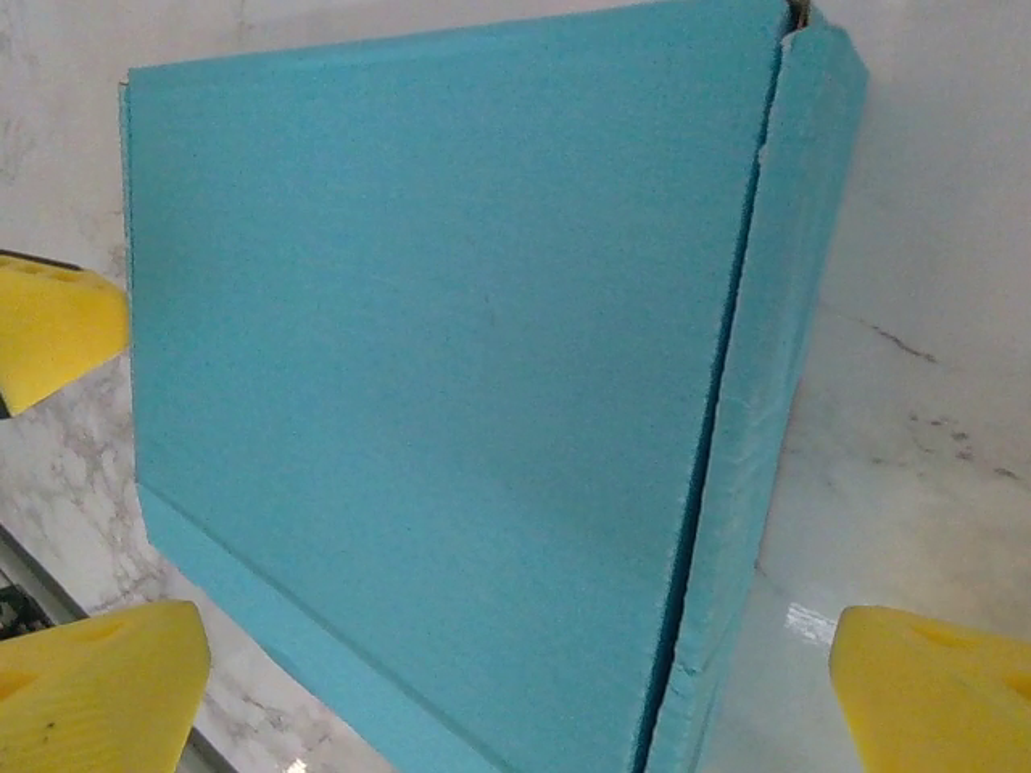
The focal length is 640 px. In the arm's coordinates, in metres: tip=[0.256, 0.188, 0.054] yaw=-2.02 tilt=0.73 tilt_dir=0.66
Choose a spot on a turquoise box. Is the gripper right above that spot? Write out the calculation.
Turquoise box: at (474, 285)
Going straight down, the gripper lands at: (572, 603)
Offset right in the image: about -0.020 m
Offset up in the image: about 0.051 m
Image right, in the arm's axes = (cos(yaw), sin(yaw)) = (cos(-2.02), sin(-2.02)) = (-0.434, -0.901)
Image up, in the arm's axes = (-sin(yaw), cos(yaw)) = (0.901, -0.434)
Move = offset right * image right + offset up * image up = -0.020 * (-0.434, -0.901) + 0.051 * (0.901, -0.434) = (0.055, -0.004) m
Goal = tip + move = (0.256, 0.188) + (0.055, -0.004) = (0.311, 0.184) m
Distance to move = sqrt(0.055^2 + (-0.004)^2) = 0.055 m
Lined up (within 0.02 m)? 0.055 >= 0.02, so no
